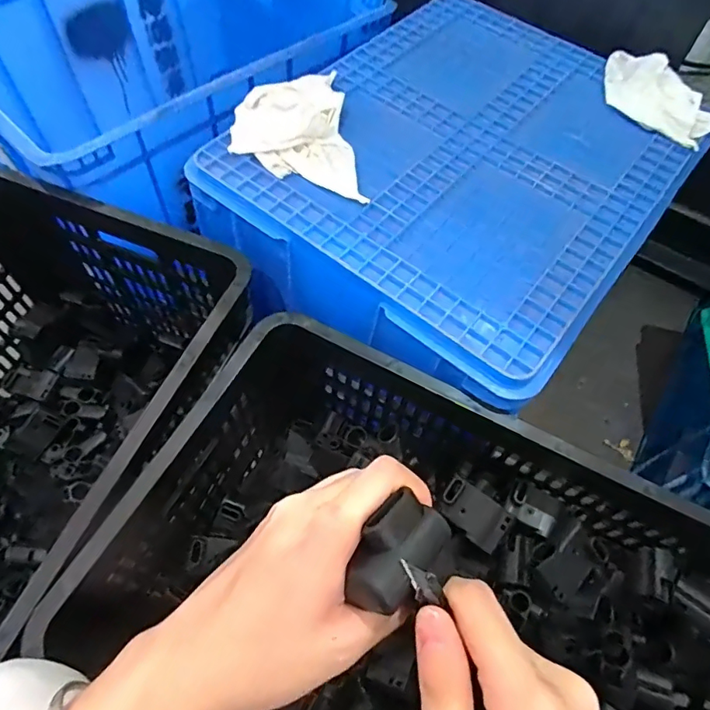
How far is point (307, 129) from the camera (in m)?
0.586
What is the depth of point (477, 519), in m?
0.489
